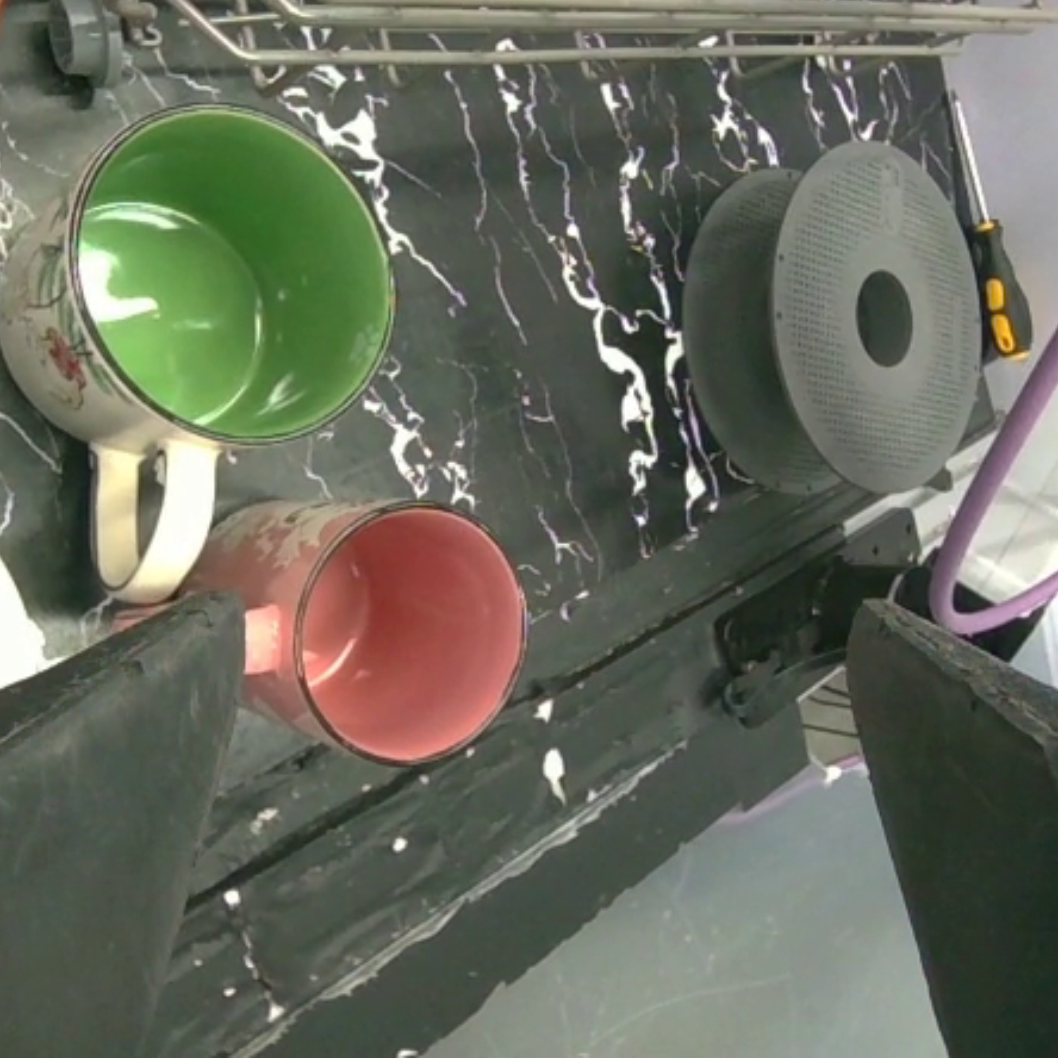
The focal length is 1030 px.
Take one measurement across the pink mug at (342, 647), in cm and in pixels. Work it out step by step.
Actual span ≈ 8.0 cm
Opposite edges: (302, 730), (414, 504)
Span in pixels = sqrt((414 - 302)^2 + (730 - 504)^2) = 252 px
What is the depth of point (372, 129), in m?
0.46
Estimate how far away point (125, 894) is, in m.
0.11
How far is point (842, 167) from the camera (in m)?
0.56
